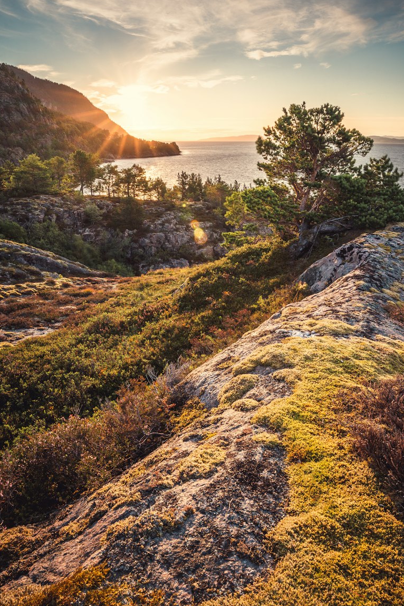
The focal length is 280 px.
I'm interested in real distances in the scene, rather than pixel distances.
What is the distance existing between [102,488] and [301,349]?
452 centimetres

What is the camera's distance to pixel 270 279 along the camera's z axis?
17.9 meters

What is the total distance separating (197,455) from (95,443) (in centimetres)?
282

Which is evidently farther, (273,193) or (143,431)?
(273,193)

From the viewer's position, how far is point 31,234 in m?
48.5

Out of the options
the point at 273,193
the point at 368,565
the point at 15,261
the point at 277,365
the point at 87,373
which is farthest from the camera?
the point at 15,261

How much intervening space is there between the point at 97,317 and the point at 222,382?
1520 centimetres

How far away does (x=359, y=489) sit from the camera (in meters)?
3.63

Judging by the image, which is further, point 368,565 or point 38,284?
point 38,284

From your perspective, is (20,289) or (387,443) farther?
(20,289)

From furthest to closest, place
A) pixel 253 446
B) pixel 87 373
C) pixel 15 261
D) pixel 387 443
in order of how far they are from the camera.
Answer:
pixel 15 261
pixel 87 373
pixel 253 446
pixel 387 443

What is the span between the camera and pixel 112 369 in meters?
13.0

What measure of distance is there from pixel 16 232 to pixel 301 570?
2083 inches

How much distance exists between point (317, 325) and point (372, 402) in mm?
3129

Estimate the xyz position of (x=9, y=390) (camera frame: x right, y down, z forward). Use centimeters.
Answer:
(-751, 328, 1222)

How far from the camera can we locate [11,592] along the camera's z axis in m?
3.75

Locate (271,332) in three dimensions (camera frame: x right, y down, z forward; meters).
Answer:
(2.00, 0.74, 8.12)

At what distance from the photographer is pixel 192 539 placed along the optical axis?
3.53 m

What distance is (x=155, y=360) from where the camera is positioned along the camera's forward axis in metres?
13.3

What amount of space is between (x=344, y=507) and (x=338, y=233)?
1974 cm

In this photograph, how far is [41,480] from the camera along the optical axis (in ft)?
20.5

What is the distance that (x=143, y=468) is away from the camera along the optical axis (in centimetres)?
509

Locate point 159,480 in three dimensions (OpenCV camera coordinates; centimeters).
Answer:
(-58, 246, 446)
